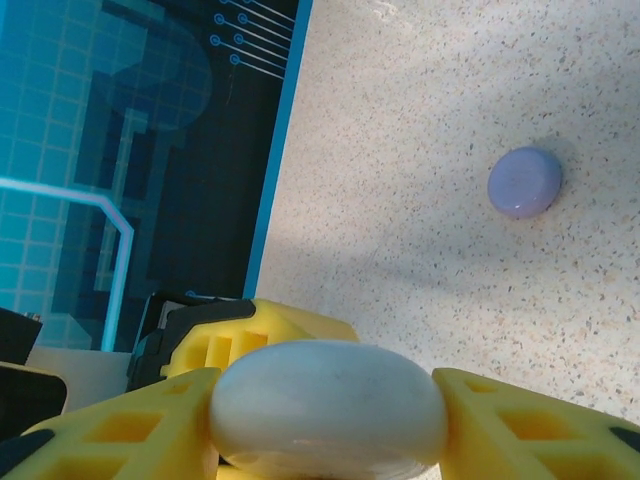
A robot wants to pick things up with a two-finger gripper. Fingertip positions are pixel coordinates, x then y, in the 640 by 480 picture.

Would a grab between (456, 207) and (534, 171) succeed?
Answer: No

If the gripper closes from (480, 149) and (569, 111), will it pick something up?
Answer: No

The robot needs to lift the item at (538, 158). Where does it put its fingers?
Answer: [[504, 229], [556, 138]]

